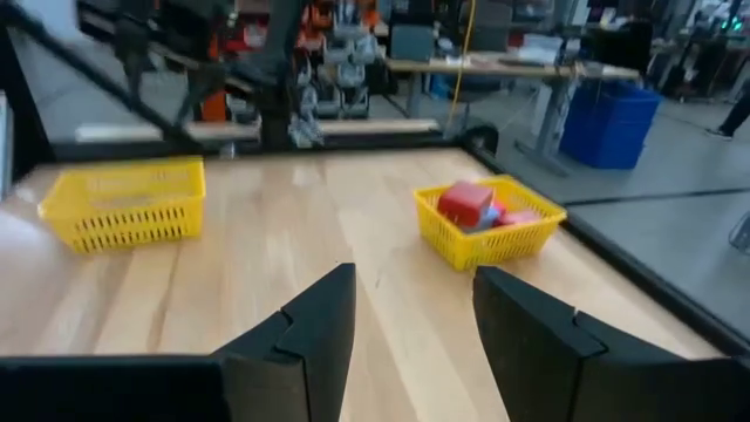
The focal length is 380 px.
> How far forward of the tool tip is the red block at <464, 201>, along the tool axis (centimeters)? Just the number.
29.9
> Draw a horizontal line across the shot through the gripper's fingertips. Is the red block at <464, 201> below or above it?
above
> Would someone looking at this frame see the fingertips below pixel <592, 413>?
no
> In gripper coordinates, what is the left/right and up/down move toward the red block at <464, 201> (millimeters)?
85 right / 78 down
